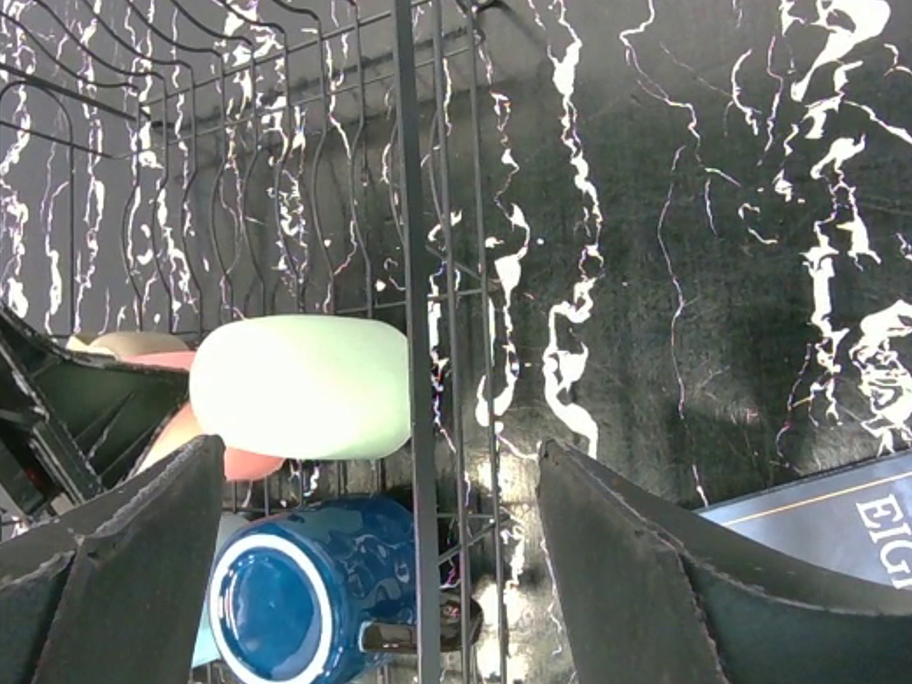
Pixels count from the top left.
To tap the book at [862, 521] on the edge nearest to the gripper, which edge should the gripper aim for, right or left as seen by the camera?
left
Would taping a card over the right half of the image leave the book at [862, 521] mostly uncovered?
no
